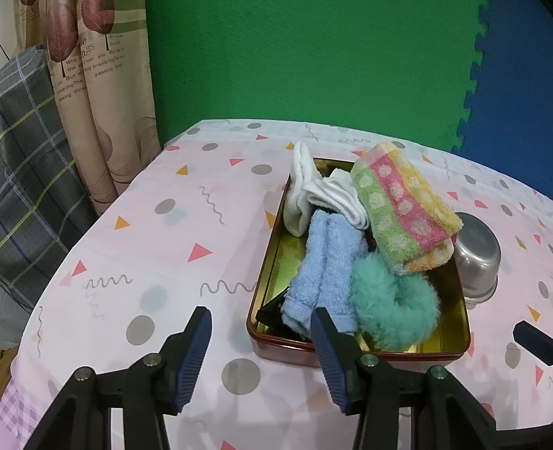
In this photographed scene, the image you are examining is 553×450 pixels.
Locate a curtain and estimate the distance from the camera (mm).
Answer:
(96,88), 305 mm

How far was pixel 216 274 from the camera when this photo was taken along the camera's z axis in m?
0.239

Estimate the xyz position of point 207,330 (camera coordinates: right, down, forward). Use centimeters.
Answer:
(-3.2, 4.9, 10.5)

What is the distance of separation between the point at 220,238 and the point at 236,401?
175mm

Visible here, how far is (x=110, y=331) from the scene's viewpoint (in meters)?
0.188

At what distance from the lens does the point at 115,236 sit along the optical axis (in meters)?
0.283

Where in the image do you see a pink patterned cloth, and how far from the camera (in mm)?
(183, 249), 264 mm

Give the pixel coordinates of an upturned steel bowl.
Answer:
[479, 258]

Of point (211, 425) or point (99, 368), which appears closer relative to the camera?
point (211, 425)

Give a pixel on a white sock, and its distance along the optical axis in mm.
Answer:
(316, 193), 225 mm

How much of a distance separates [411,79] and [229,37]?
0.407m

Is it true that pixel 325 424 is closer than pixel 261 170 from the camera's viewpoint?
Yes

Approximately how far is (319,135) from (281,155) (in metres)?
0.120

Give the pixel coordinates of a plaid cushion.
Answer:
(11, 169)

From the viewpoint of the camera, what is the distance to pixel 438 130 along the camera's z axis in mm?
447

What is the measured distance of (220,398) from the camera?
153 millimetres

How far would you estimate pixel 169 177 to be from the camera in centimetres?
37.7

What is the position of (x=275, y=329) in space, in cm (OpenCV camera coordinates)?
(0.0, 7.8, 17.2)

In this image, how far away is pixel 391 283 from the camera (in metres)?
0.162

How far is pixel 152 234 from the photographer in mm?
283

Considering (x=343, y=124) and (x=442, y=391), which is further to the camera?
(x=343, y=124)

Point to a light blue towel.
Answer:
(320, 265)

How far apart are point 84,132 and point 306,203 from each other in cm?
44.7
